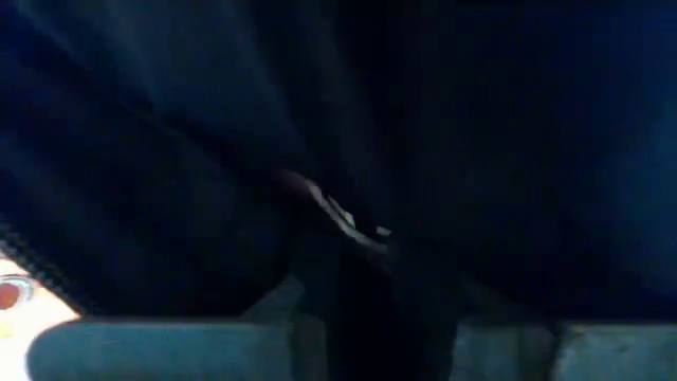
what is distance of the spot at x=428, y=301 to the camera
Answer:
That's 71mm.
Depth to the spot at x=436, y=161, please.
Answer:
That's 96mm.
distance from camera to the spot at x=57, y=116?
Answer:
Roughly 97mm.
